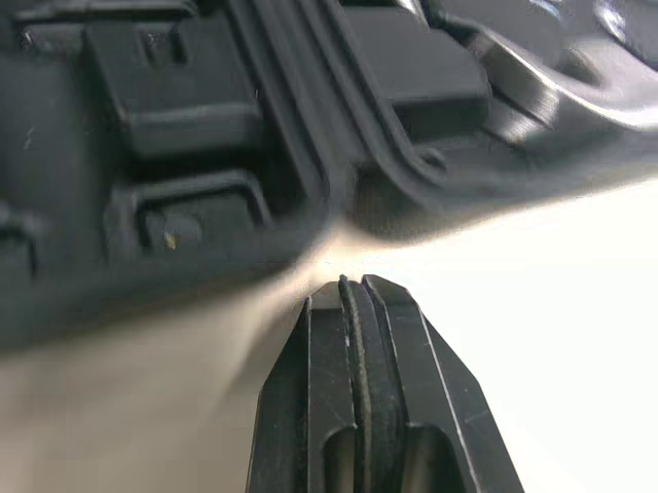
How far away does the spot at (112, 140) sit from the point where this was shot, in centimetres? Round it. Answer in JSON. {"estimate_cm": 9}
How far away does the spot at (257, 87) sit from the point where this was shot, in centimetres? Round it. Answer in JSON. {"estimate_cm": 9}
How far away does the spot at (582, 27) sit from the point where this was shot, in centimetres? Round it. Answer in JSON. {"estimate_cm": 13}
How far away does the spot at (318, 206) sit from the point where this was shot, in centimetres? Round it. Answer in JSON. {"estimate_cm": 8}
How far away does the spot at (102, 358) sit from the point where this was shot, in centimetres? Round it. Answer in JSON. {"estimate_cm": 8}
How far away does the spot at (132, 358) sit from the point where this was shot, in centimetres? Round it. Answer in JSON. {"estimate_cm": 8}
